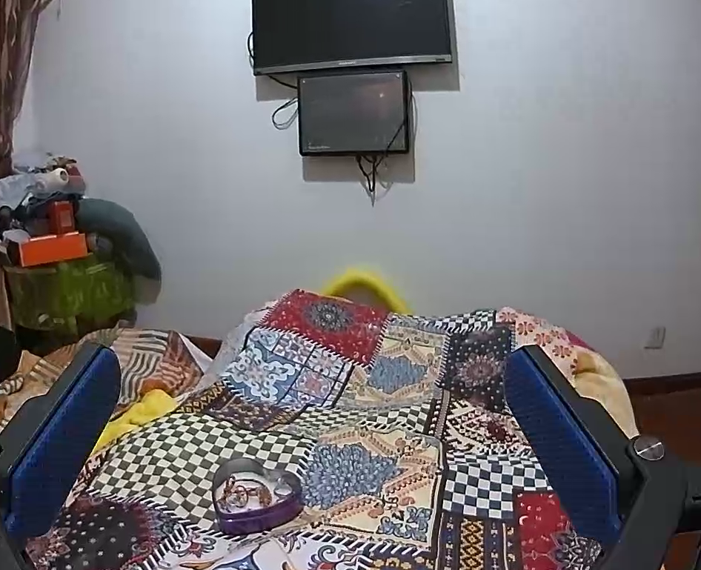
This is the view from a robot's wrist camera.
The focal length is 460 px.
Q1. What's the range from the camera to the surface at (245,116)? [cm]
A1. 165.6

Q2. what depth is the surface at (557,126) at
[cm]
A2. 143.4

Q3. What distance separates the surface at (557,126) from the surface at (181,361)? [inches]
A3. 56.9

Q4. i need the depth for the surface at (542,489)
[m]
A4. 0.483

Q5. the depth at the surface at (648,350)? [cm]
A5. 158.7

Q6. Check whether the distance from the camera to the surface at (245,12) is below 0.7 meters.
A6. No.

